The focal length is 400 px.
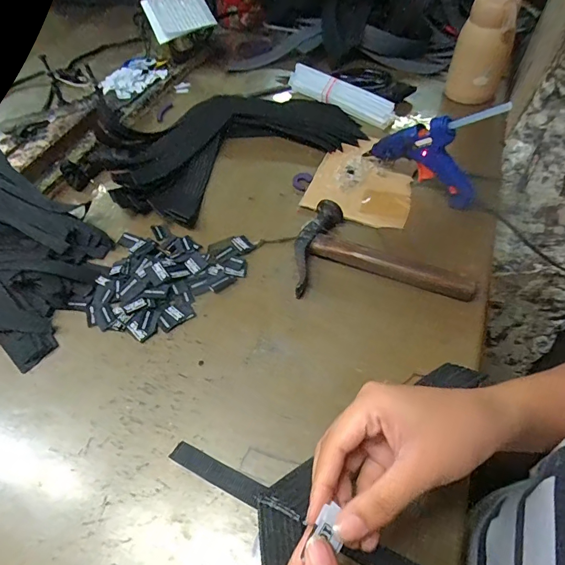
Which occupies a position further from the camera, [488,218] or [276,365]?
[488,218]

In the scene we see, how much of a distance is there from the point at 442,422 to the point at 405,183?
1.180 ft

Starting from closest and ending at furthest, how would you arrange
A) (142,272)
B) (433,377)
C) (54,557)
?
(54,557)
(433,377)
(142,272)

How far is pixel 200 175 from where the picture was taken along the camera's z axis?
539 millimetres

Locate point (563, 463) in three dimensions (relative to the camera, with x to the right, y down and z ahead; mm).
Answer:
(155, 100, 219)

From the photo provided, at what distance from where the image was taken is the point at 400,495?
0.216 m

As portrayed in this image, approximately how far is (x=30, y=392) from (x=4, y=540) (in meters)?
0.115

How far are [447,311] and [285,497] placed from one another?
0.234 m

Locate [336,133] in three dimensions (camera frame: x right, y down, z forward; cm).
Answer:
(7.7, -21.5, 57.1)

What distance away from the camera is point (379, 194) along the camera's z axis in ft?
1.650

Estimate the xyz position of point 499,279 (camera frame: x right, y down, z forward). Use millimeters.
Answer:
(350, -5, 640)

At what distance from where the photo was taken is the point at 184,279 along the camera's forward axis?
0.425m

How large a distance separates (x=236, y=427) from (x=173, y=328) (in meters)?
0.120

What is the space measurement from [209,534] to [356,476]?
121 mm

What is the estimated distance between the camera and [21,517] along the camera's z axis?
30.1 cm

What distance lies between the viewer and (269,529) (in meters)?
0.287

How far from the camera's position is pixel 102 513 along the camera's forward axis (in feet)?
0.980

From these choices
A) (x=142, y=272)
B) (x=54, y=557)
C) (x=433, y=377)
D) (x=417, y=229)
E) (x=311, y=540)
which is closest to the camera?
(x=311, y=540)

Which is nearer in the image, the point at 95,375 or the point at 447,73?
the point at 95,375

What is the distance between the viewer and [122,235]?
472 millimetres

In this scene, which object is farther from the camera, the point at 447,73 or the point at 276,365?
the point at 447,73

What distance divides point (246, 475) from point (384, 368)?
6.01 inches

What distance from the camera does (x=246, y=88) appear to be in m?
0.709
